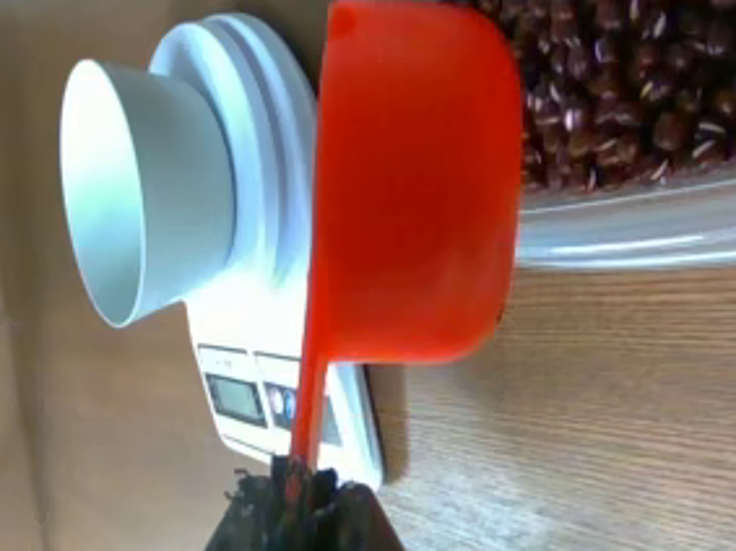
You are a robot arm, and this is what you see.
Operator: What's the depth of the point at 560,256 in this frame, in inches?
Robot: That's 6.5 in.
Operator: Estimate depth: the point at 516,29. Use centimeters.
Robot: 19.7 cm, roughly.
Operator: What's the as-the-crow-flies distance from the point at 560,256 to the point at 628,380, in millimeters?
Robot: 100 mm
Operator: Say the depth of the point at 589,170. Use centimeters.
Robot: The point at 589,170 sits about 18.1 cm away.
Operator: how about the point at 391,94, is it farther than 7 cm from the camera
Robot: Yes.
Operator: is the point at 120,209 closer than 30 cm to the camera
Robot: No.
